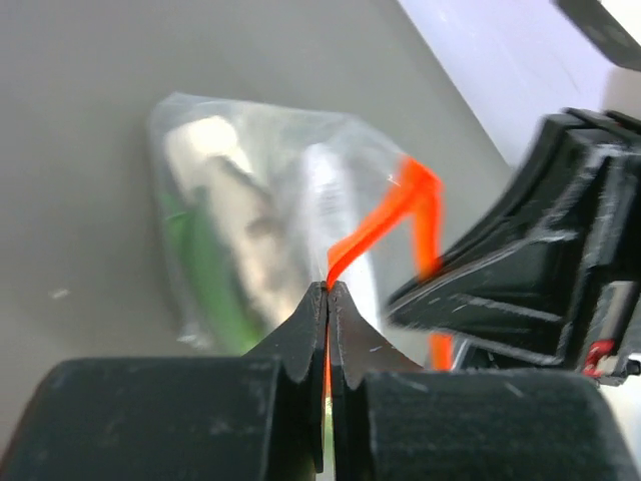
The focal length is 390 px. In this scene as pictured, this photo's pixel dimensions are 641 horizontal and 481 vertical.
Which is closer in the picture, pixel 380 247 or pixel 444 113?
pixel 380 247

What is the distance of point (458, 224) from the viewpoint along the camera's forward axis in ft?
1.649

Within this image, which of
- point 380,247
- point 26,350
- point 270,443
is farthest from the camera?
point 380,247

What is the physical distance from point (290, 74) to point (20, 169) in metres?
0.248

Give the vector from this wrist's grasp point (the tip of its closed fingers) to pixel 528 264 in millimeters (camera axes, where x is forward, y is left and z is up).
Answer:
(18, -86, 9)

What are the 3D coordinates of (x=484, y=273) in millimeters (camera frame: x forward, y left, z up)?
(173, -70, -14)

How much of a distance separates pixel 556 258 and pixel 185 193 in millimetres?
257

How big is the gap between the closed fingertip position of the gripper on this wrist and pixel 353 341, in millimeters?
61

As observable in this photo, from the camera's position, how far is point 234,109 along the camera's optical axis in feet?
1.134

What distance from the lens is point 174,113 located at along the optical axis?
1.046 feet

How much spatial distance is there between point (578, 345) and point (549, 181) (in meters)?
0.069

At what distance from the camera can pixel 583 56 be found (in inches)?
18.97

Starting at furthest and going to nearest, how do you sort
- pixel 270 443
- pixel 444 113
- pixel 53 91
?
pixel 444 113 > pixel 53 91 > pixel 270 443

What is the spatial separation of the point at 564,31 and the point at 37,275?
0.598 metres

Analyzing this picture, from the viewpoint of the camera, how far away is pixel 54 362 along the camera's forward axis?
0.816 ft

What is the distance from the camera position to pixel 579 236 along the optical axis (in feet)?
0.490

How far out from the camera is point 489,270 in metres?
0.171

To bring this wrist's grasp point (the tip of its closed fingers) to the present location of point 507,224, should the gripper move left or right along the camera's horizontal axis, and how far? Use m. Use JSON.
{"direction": "right", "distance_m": 0.078}

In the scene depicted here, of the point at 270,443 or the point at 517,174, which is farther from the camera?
the point at 517,174

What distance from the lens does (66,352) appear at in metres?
0.253

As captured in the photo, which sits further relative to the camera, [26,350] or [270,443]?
[26,350]

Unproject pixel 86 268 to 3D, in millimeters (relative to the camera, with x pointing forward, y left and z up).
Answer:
(267, 165, -19)

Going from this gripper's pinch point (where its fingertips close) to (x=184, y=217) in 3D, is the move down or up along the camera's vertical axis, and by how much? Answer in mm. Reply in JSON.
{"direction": "up", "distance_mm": 37}

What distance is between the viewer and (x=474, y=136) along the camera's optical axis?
1.835 feet

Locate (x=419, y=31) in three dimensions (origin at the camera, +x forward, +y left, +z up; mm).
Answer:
(529, -127, 286)

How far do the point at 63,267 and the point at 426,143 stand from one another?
1.340 feet

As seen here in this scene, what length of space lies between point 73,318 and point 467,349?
1.298ft
